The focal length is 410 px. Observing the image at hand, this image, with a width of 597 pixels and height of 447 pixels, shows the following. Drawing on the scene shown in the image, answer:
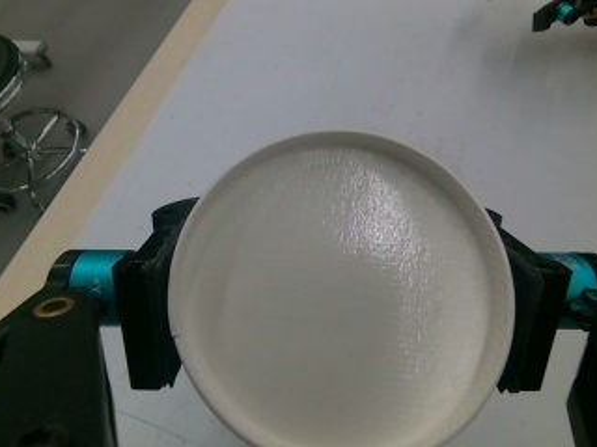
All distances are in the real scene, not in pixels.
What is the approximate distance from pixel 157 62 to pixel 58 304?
1.842 ft

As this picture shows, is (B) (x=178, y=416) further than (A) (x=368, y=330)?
Yes

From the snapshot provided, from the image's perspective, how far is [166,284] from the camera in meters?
0.079

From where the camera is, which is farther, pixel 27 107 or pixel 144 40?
pixel 144 40

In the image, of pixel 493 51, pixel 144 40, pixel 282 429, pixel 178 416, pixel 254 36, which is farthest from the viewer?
pixel 144 40

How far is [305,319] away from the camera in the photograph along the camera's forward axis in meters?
0.074

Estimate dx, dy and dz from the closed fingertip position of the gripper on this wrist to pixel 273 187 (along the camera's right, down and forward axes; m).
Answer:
(-0.011, -0.015, -0.033)

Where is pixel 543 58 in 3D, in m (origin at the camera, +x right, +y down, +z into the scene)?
(0.292, -0.196, 0.488)

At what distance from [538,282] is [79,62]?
5.745ft

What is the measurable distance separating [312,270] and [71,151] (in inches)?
53.11

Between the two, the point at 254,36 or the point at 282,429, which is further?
the point at 254,36

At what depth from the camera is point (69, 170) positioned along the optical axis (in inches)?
49.35

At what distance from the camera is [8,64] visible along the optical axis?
91.3 cm

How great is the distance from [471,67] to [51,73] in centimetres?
152.5

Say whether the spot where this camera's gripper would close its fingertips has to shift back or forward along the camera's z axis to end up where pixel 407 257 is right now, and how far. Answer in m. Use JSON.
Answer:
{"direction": "back", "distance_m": 0.036}

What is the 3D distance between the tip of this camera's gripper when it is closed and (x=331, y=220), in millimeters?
36

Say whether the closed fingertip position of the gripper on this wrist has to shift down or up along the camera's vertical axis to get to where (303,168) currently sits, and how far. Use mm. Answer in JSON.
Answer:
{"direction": "up", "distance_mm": 19}

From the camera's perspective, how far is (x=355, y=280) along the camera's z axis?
3.01 inches

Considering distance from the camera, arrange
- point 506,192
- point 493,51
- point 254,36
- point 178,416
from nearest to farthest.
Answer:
point 178,416
point 506,192
point 493,51
point 254,36

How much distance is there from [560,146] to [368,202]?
44.0cm

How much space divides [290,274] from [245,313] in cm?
1.1

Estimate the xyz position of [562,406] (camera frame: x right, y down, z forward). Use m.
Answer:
(0.203, 0.141, 0.315)

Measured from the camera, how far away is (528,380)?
0.079 metres

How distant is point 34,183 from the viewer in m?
1.168

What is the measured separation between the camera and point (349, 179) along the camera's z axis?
8.1cm

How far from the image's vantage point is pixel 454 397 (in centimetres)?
7.0

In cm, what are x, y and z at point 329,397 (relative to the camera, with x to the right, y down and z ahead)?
(0.5, 3.0, 7.0)
